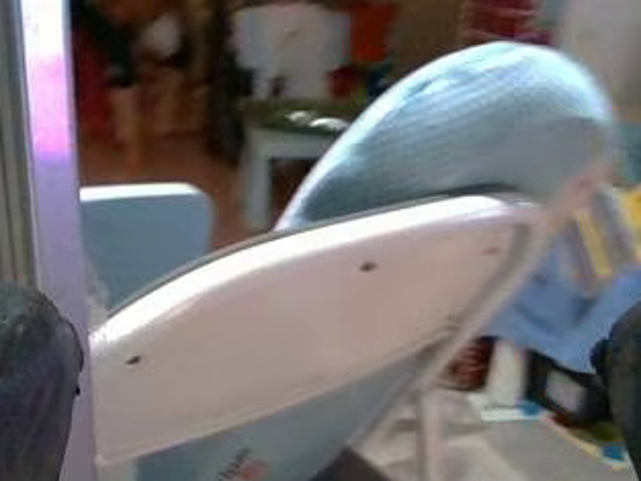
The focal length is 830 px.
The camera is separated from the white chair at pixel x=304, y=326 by 0.521 metres.
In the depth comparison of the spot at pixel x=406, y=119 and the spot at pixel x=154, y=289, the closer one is the spot at pixel x=154, y=289.
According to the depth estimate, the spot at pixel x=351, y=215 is 0.491 metres from the camera.
